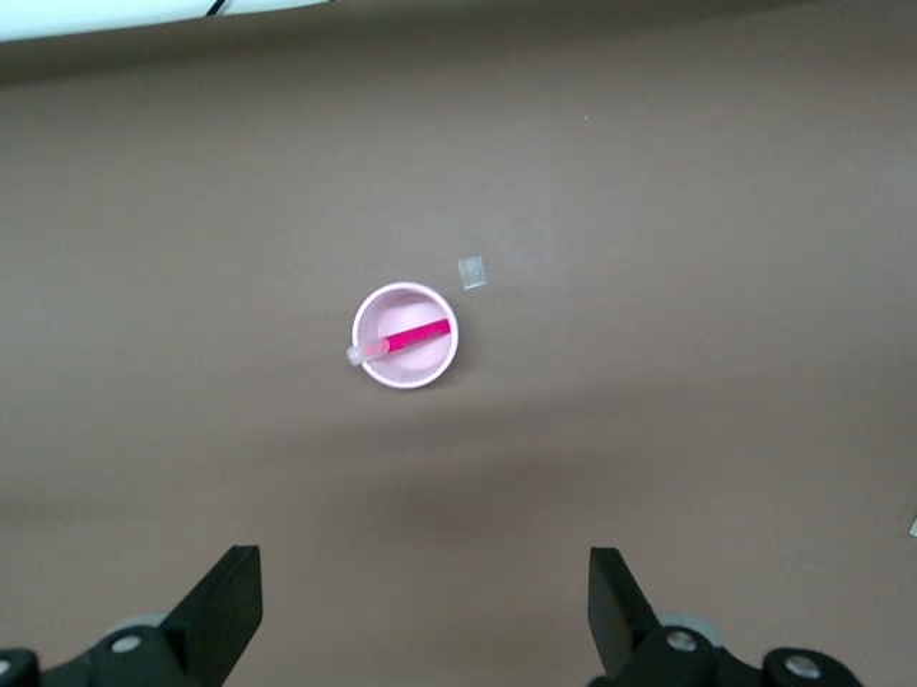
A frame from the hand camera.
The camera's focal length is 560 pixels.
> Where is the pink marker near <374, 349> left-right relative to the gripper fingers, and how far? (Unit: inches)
2.6 inches left
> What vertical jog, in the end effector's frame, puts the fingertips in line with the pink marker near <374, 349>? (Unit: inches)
1.3 inches up
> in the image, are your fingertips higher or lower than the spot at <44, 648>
higher
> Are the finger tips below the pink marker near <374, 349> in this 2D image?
yes
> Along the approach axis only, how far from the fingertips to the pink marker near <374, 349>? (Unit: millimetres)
322 millimetres
